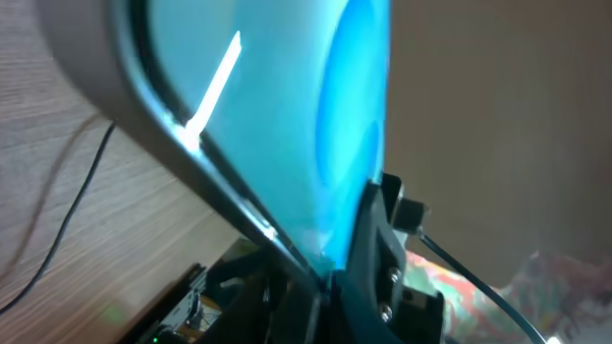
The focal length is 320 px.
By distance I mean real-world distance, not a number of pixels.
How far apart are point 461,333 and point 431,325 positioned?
10.157 ft

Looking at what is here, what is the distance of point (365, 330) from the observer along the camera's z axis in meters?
0.060

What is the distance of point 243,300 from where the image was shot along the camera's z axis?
7.1 centimetres

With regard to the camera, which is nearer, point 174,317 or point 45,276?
point 45,276

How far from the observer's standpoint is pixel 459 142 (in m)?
0.725

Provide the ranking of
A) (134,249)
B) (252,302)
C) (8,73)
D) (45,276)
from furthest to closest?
(134,249) > (45,276) > (8,73) > (252,302)

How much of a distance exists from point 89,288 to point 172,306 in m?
0.189

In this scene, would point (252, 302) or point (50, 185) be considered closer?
point (252, 302)

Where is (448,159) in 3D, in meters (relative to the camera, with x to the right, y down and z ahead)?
(0.335, -0.029, 0.748)

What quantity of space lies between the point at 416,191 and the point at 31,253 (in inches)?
28.98

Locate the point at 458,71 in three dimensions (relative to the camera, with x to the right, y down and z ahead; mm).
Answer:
(323, -213, 671)

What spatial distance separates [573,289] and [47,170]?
3052mm

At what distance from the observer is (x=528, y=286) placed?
236.9cm

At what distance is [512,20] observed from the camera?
60.9 centimetres

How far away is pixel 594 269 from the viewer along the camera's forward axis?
218.1cm

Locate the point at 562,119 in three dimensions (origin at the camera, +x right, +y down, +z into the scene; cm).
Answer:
(52.4, -10.8, 64.5)

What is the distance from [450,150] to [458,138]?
0.034m

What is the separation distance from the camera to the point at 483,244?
79.4cm

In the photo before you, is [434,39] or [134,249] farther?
[434,39]

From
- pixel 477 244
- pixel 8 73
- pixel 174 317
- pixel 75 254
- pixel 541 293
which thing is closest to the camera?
pixel 8 73

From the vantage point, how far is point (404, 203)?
0.706 feet

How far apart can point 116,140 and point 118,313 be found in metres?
0.246

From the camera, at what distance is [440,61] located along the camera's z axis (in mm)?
674
